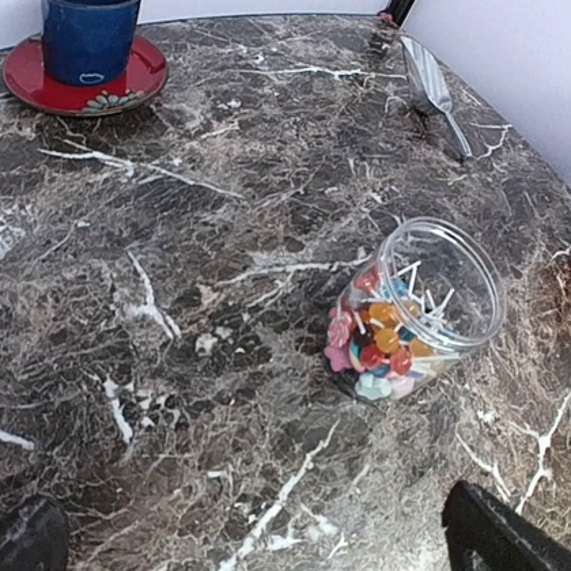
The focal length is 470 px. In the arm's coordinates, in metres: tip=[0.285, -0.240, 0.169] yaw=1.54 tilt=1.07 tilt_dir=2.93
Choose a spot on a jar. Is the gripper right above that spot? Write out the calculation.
Jar: at (408, 313)
Where the gripper would land: (164, 547)
Offset right in the image ~ 0.110 m
Offset up in the image ~ 0.112 m
Image right, in the arm's axes = (cos(yaw), sin(yaw)) = (cos(1.54), sin(1.54)) = (0.031, 1.000)
Image up, in the arm's axes = (-sin(yaw), cos(yaw)) = (-1.000, 0.031)
Move = offset right * image right + offset up * image up = 0.110 * (0.031, 1.000) + 0.112 * (-1.000, 0.031) = (-0.109, 0.113) m
Target = tip + move = (0.285, -0.240) + (-0.109, 0.113) = (0.176, -0.127) m
Length of the move = sqrt((-0.109)**2 + 0.113**2) = 0.157 m
Lined up (within 0.02 m)? 0.157 >= 0.02, so no
